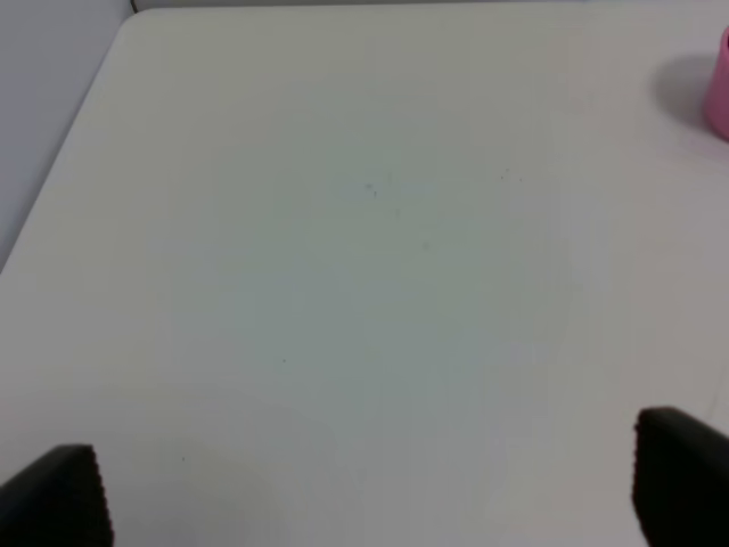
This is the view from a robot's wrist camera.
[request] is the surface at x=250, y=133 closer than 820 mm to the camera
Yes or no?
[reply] Yes
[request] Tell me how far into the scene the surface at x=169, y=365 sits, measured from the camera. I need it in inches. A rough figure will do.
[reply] 16 in
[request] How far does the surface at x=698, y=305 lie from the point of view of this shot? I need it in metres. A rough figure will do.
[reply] 0.40 m
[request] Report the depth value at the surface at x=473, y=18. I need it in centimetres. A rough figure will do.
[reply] 60 cm
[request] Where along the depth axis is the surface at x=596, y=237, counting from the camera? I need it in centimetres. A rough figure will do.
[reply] 44 cm
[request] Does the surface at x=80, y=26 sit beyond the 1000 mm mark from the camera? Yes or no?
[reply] No
